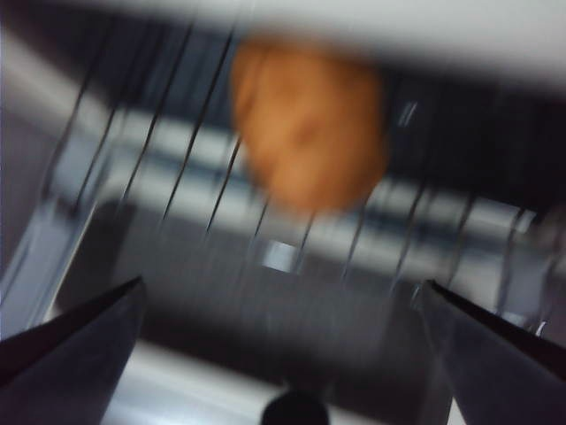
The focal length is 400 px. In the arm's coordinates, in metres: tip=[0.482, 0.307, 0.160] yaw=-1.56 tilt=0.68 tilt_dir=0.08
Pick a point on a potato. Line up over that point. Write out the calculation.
Potato: at (309, 133)
Where the gripper would land: (299, 312)
Offset right in the image ~ 0.007 m
Offset up in the image ~ 0.057 m
Image right, in the arm's axes = (cos(yaw), sin(yaw)) = (cos(-1.56), sin(-1.56)) = (0.011, -1.000)
Image up, in the arm's axes = (-sin(yaw), cos(yaw)) = (1.000, 0.011)
Move = offset right * image right + offset up * image up = 0.007 * (0.011, -1.000) + 0.057 * (1.000, 0.011) = (0.057, -0.006) m
Target = tip + move = (0.482, 0.307) + (0.057, -0.006) = (0.539, 0.301) m
Distance to move = sqrt(0.057**2 + (-0.006)**2) = 0.057 m
Lined up already (within 0.02 m)? 0.057 >= 0.02, so no
